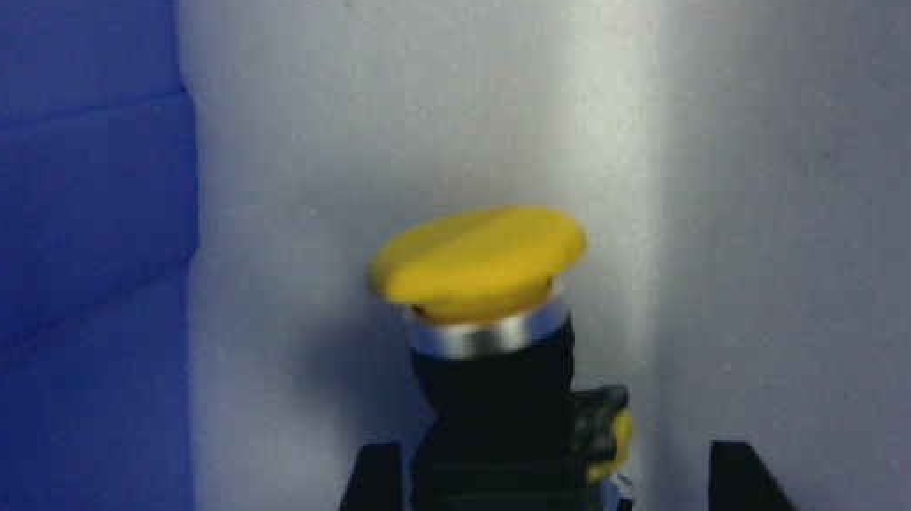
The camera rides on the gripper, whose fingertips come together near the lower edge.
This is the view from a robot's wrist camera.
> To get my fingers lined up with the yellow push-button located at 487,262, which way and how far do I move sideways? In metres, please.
That's 0.013 m left.
